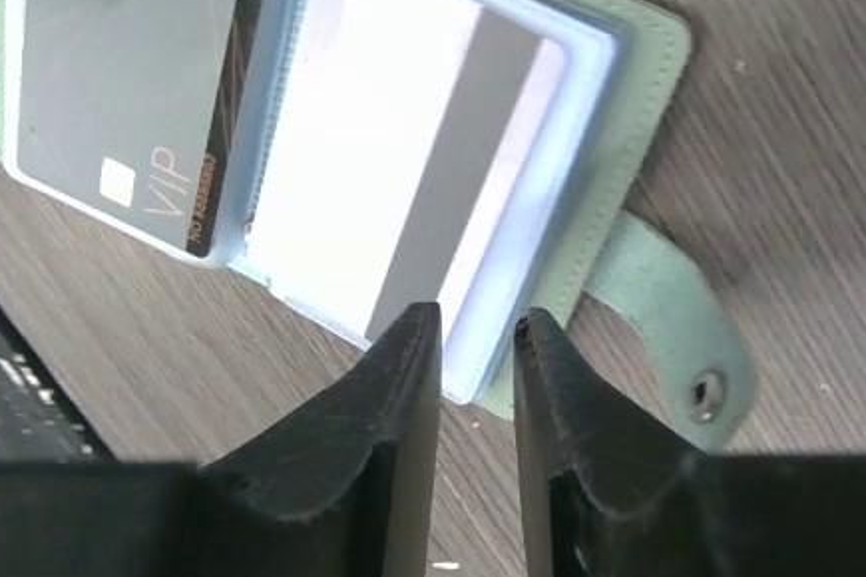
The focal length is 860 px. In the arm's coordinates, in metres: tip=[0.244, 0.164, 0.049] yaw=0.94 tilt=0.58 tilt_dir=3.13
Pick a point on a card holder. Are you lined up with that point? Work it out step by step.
Card holder: pixel (339, 98)
Going straight down, the gripper lands at: (527, 250)
Error right in the picture ≈ -0.040 m
Error up in the picture ≈ 0.029 m
Picture right, in the arm's axes = (cos(yaw), sin(yaw)) = (cos(0.94), sin(0.94)) = (0.590, 0.808)
Picture up, in the arm's axes = (-sin(yaw), cos(yaw)) = (-0.808, 0.590)
Move = error right × picture right + error up × picture up = -0.040 × (0.590, 0.808) + 0.029 × (-0.808, 0.590) = (-0.047, -0.015) m
Goal = tip + move = (0.244, 0.164) + (-0.047, -0.015) = (0.197, 0.149) m
Distance to move = √((-0.047)² + (-0.015)²) = 0.049 m
Lined up (within 0.02 m)? 0.049 ≥ 0.02, so no
